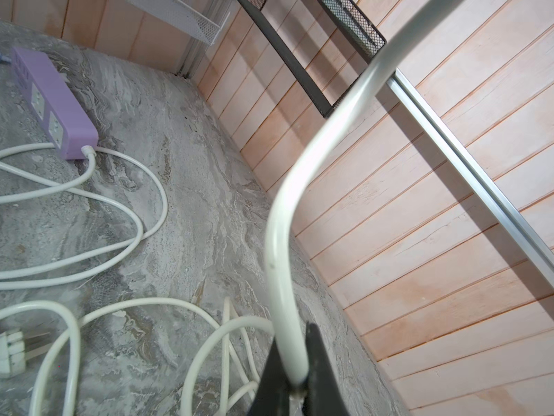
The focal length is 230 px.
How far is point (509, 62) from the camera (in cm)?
40.2
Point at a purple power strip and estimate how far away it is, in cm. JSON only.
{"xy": [67, 126], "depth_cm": 29.7}
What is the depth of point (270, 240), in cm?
6.5
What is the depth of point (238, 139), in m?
0.680
